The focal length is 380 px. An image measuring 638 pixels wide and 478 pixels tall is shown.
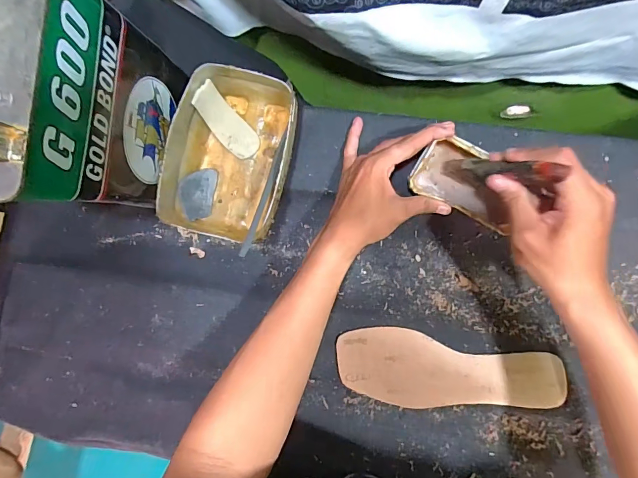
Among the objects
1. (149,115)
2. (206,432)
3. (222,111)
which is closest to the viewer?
(206,432)

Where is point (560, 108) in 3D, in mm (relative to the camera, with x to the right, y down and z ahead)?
(533, -288, 845)

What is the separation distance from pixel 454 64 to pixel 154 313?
610mm

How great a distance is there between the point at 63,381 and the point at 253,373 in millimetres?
308

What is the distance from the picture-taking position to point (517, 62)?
64.6 centimetres

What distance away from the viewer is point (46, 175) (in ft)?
0.863

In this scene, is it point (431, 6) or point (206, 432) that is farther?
point (431, 6)

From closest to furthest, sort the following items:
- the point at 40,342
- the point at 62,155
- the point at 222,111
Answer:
the point at 62,155
the point at 222,111
the point at 40,342

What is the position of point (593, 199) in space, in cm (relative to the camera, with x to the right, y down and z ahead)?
(20.6, -3.0, 28.8)

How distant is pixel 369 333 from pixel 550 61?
56.0 cm

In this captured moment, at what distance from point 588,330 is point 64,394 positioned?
0.582m

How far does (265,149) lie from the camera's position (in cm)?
46.1

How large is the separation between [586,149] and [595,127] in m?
0.532

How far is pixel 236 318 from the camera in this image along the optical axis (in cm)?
47.0

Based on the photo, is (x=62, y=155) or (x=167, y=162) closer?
(x=62, y=155)

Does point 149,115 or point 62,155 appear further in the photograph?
point 149,115

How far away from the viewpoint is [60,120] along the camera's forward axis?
0.263m

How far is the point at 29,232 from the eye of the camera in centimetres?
49.7

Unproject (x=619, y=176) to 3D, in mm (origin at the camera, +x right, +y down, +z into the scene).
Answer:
(338, -70, 432)

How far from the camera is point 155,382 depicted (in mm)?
481

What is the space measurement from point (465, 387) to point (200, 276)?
0.345 metres

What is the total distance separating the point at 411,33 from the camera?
549mm

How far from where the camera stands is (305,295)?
373 mm
